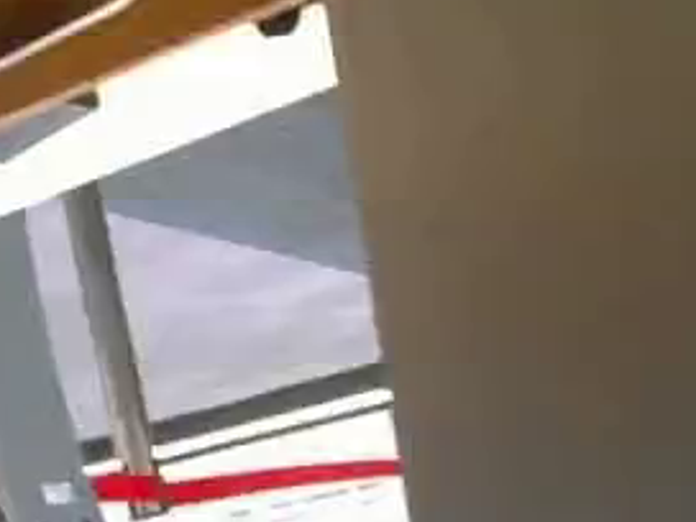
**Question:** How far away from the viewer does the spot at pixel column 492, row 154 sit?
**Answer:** about 306 millimetres

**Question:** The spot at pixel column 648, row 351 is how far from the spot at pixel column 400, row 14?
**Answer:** about 125 millimetres

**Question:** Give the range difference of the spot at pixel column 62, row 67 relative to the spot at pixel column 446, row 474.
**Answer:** about -105 millimetres

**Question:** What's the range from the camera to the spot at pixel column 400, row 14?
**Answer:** about 335 millimetres

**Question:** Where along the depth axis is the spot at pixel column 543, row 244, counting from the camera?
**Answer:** about 291 millimetres

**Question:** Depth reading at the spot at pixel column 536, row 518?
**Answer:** about 266 millimetres

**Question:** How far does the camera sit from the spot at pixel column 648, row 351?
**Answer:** about 272 millimetres

